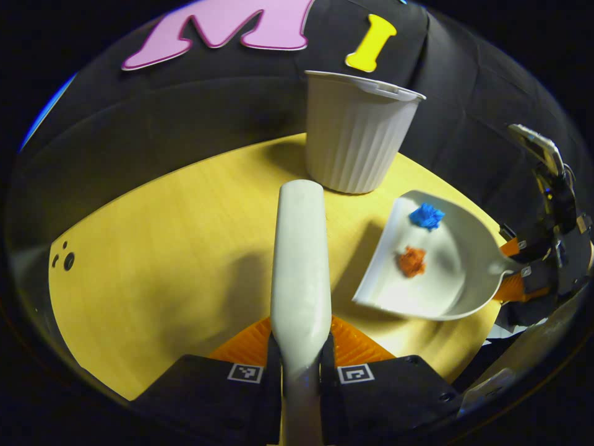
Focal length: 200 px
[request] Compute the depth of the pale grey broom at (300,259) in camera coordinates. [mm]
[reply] 116 millimetres.
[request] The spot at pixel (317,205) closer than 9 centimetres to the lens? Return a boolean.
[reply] False
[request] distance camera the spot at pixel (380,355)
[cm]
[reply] 7.5 centimetres.
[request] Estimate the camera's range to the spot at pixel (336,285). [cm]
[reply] 22.9 centimetres.
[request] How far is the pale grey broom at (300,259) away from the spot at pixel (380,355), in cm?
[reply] 8.0 centimetres.
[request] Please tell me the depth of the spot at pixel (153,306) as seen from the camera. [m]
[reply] 0.189 metres.
